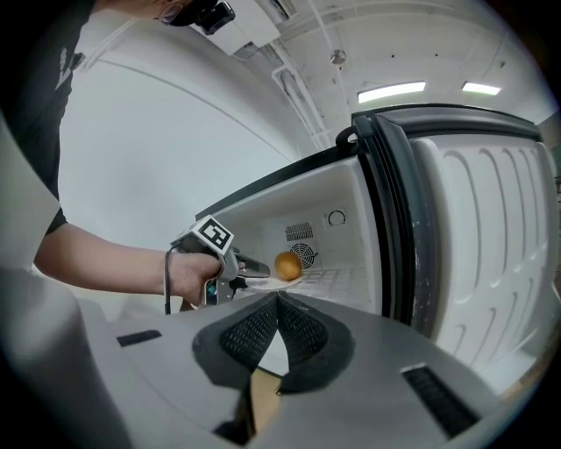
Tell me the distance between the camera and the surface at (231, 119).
around 822mm
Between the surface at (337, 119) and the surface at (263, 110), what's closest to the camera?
the surface at (263, 110)
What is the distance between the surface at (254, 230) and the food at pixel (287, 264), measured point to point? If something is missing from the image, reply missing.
around 217mm
